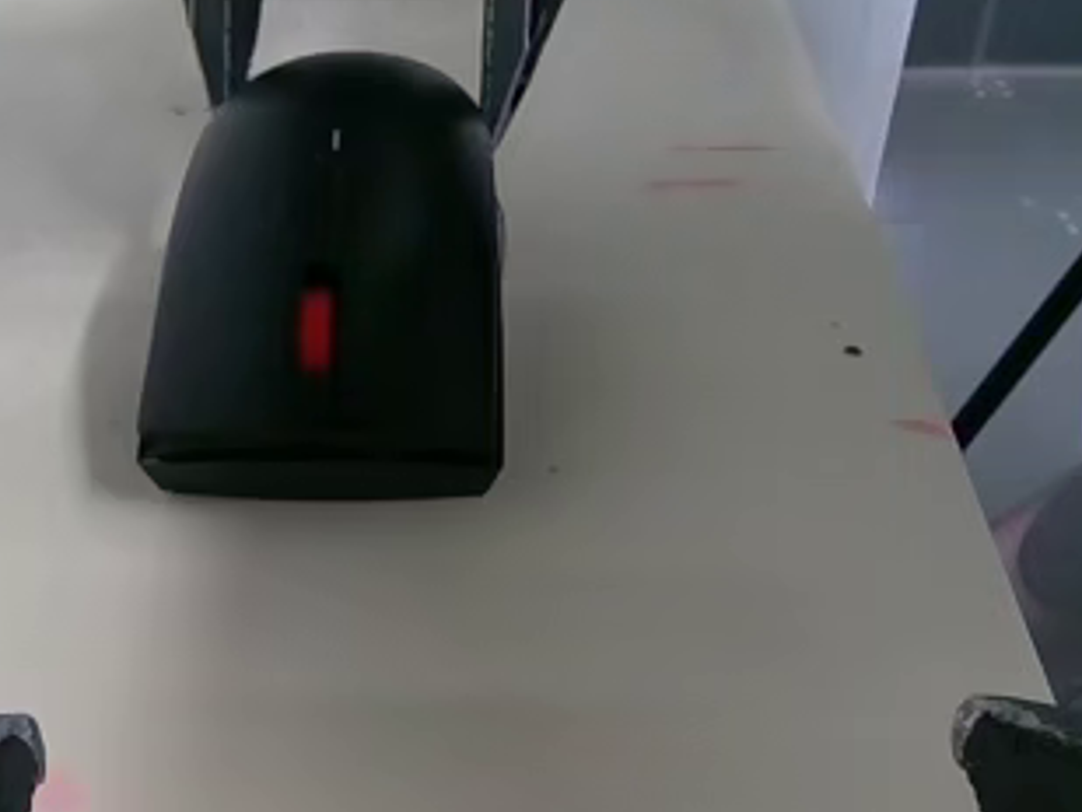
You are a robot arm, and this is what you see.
Query: open gripper how much for the mouse at pixel (327, 316) (mm)?
Result: 57
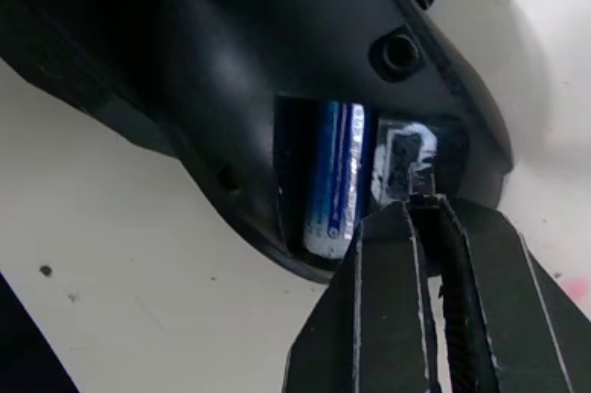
Query: open gripper how much for the battery at pixel (335, 209) (mm)?
Result: 11
